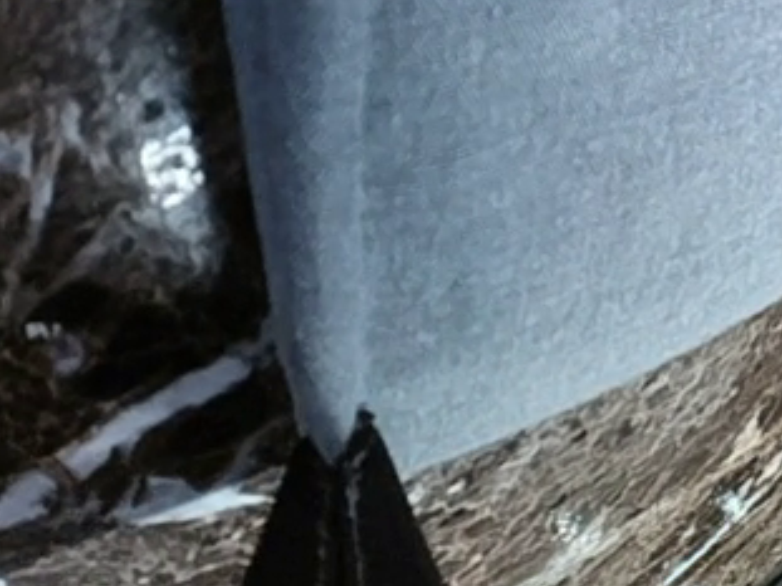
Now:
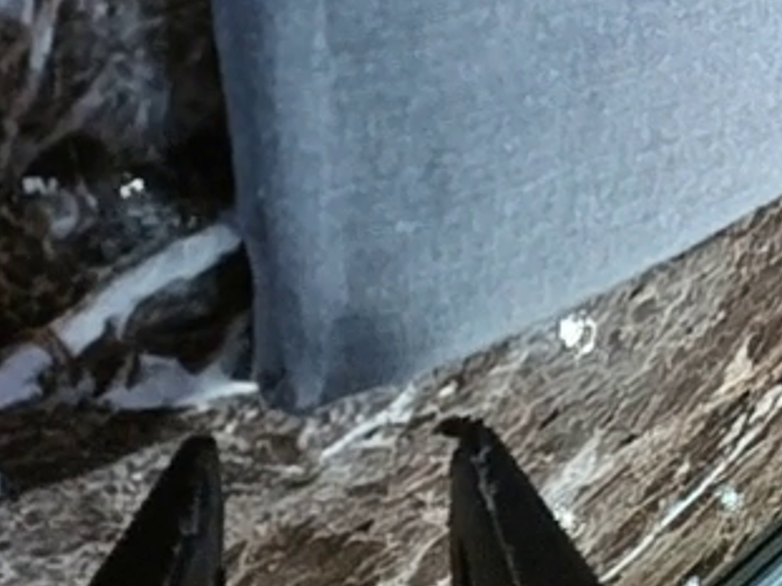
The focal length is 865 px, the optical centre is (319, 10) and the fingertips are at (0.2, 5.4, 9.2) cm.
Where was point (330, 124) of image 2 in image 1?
[362, 257]
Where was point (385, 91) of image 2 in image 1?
[414, 222]
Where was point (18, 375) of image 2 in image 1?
[24, 499]
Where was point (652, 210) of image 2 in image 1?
[675, 310]
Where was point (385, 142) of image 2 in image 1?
[410, 264]
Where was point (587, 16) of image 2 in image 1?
[625, 139]
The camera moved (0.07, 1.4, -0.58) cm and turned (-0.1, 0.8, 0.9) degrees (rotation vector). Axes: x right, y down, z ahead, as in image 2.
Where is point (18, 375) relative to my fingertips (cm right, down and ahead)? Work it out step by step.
Same point in image 1: (24, 499)
Lens distortion: too large to triangulate
Depth ≈ 8.8 cm
Right of the camera ≈ -3.4 cm
Down from the camera ≈ 4.1 cm
Offset = (right, down, depth) - fingertips = (-3.4, 4.1, 8.8) - (0.2, 5.4, 9.2) = (-3.6, -1.3, -0.4) cm
Between the fingers? maybe
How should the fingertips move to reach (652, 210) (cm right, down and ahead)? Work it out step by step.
Same point in image 1: (675, 310)
Lens distortion: too large to triangulate
Depth ≈ 11.0 cm
Right of the camera ≈ 4.5 cm
Down from the camera ≈ 2.7 cm
Offset = (right, down, depth) - fingertips = (4.5, 2.7, 11.0) - (0.2, 5.4, 9.2) = (4.3, -2.7, 1.8) cm
Between the fingers? no
